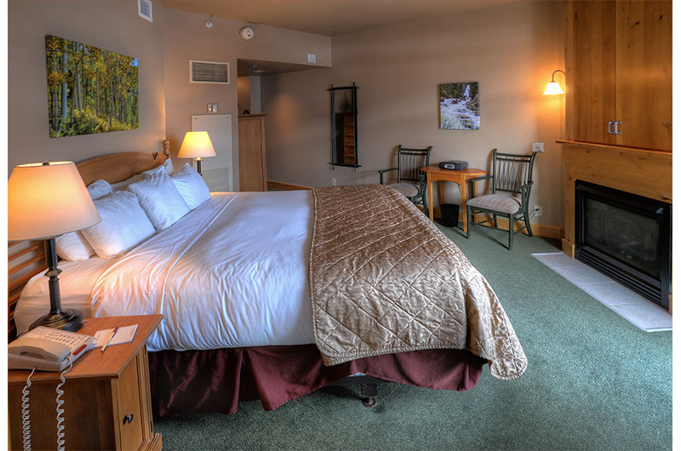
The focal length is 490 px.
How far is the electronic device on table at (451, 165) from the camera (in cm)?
560.2
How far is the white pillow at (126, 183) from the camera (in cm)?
336.8
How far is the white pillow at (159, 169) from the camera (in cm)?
407.4
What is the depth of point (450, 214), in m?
5.773
